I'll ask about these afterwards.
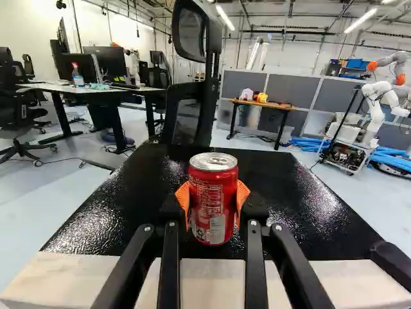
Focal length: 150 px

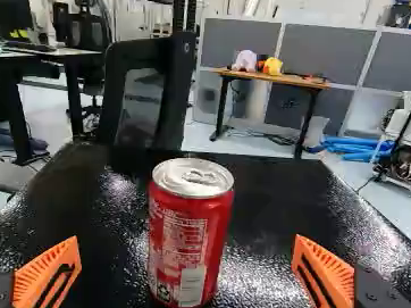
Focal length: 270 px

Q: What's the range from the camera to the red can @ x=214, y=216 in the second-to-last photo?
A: 0.17 m.
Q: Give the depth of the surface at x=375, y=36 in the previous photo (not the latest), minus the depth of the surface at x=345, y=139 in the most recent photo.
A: 1.99 m.
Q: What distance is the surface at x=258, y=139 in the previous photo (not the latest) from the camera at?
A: 3.16 m.
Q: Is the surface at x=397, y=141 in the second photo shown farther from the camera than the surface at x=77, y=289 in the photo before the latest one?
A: Yes.
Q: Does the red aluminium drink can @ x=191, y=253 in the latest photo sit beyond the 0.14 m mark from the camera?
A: Yes.
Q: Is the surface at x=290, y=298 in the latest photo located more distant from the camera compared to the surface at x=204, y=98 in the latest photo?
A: No.
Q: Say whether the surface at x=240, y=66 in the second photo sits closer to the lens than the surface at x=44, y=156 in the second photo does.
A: No.
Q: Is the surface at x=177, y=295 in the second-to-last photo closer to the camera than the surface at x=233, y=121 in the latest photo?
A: Yes.
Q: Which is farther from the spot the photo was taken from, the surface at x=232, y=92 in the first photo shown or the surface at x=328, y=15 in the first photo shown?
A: The surface at x=328, y=15 in the first photo shown.
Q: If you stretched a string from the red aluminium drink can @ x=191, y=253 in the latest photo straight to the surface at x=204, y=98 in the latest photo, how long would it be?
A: 3.45 m.
